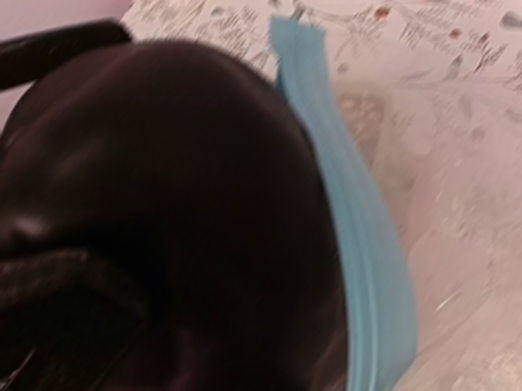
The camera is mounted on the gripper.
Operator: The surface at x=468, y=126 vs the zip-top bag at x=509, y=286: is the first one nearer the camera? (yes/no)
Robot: No.
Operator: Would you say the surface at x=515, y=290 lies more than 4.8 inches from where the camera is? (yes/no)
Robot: Yes.
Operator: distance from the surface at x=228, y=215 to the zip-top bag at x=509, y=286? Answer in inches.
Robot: 10.7 inches.
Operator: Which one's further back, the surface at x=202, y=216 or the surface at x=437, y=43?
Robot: The surface at x=437, y=43.
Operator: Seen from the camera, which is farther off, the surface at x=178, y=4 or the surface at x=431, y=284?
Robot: The surface at x=178, y=4.
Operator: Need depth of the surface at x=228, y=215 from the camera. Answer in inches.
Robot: 2.6 inches.
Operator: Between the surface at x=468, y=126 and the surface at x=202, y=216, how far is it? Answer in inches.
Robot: 12.2 inches.
